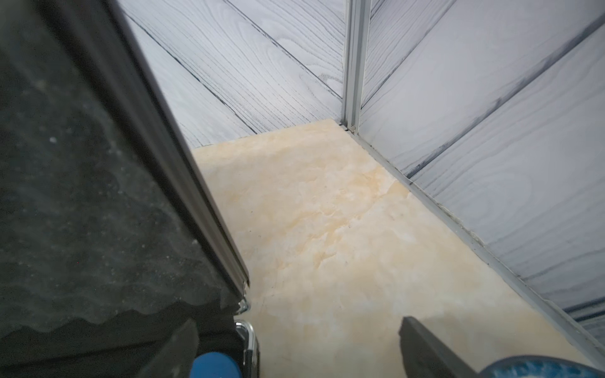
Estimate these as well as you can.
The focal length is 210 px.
(1) Which of these is closer to the viewer: pixel 190,327 or pixel 486,269? Answer in JSON.
Solution: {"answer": "pixel 190,327"}
(2) Which of these is closer to the viewer: pixel 375,221 or pixel 350,326? Answer in JSON.
Solution: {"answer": "pixel 350,326"}
(3) Which of these is closer to the viewer: pixel 342,362 or pixel 504,167? Answer in JSON.
Solution: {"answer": "pixel 342,362"}
(4) What's the camera's distance to pixel 282,305, in meters? Answer in JSON.
Solution: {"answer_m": 0.180}
(5) I want to know how far pixel 342,362 is from pixel 504,167. (in meters) Answer in JSON.
Solution: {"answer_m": 0.241}
(6) How far are pixel 350,326 and pixel 282,305 from each other, in meters? Answer in JSON.
Solution: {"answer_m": 0.057}
